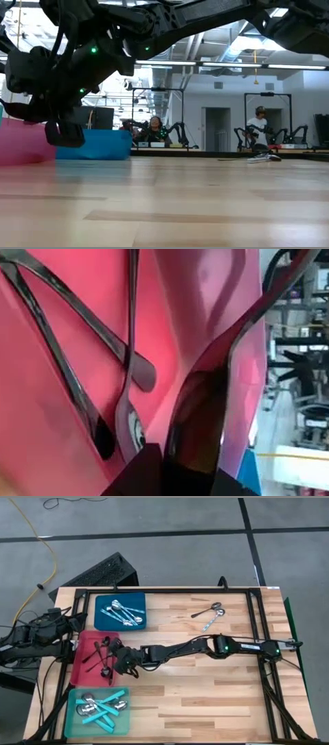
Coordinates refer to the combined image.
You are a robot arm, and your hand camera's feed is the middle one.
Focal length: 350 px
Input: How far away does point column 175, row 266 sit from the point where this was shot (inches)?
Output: 9.6
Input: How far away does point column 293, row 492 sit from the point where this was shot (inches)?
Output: 161.4
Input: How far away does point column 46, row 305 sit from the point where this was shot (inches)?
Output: 5.8
